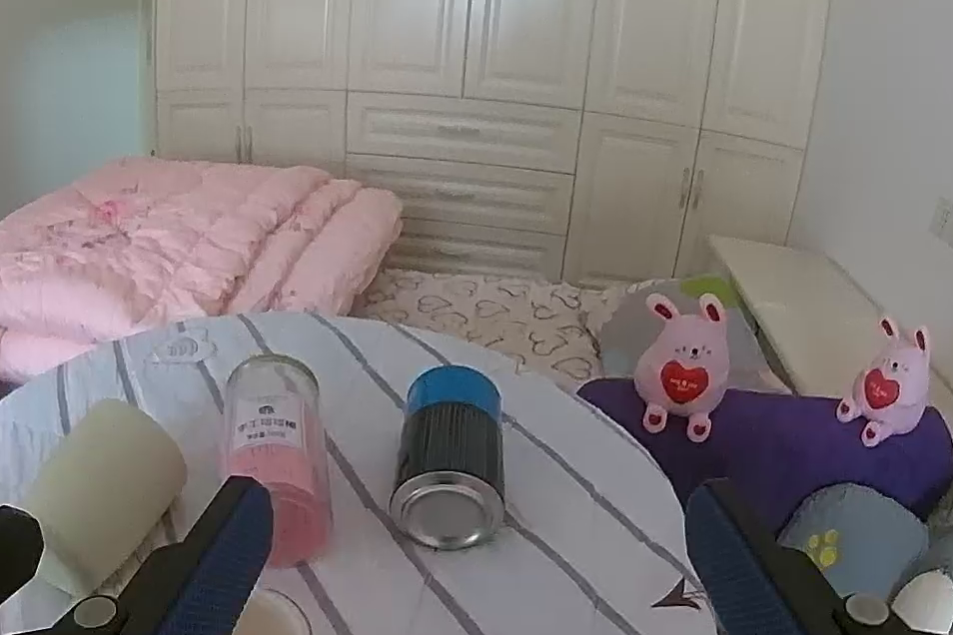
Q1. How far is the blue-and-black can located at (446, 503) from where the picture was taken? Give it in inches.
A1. 12.8

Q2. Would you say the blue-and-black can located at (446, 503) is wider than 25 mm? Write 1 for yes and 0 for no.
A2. 1

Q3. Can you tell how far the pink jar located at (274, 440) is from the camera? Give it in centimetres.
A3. 32.5

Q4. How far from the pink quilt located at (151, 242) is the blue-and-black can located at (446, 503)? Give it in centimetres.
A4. 105.3

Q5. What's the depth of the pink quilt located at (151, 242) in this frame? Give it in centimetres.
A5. 111.9

